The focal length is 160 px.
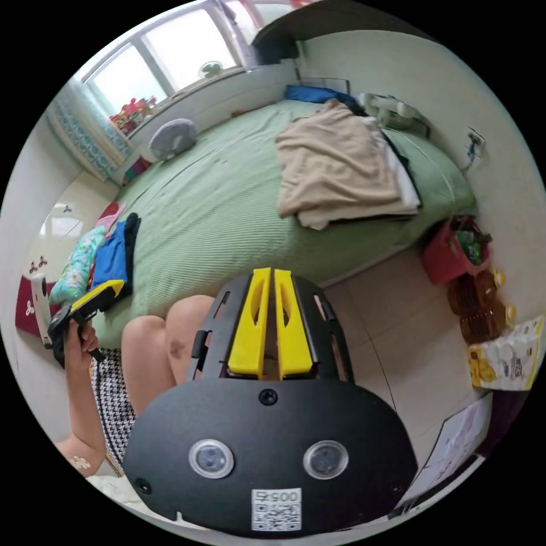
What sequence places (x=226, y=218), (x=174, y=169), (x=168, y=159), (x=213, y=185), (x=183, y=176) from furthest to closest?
1. (x=168, y=159)
2. (x=174, y=169)
3. (x=183, y=176)
4. (x=213, y=185)
5. (x=226, y=218)

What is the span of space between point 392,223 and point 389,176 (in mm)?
106

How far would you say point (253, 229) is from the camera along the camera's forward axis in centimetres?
33.1

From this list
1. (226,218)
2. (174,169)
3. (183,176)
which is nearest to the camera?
(226,218)

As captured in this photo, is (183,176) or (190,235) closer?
(190,235)

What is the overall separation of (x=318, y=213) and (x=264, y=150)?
40.2cm

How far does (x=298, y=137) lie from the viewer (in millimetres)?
291

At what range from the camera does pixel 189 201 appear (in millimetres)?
466

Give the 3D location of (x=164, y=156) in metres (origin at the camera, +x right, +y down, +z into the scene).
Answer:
(-0.853, -0.935, 0.853)

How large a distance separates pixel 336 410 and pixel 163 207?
741 millimetres

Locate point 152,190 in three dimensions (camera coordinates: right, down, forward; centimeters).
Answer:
(-69.6, -49.2, 67.8)

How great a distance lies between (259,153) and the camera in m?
0.450

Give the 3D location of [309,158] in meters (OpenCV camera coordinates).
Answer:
(0.074, -0.241, 0.270)

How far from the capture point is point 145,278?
0.401 metres

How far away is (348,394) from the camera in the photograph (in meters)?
0.043

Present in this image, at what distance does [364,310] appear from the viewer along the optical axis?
0.632 meters

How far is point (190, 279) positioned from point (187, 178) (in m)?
0.511

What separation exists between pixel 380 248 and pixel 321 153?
0.244 metres

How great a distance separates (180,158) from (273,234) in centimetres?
109.3

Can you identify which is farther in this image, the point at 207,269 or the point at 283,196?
the point at 207,269

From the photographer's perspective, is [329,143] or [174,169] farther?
[174,169]

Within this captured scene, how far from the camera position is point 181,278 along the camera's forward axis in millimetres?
350

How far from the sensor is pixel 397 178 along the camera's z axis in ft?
0.709
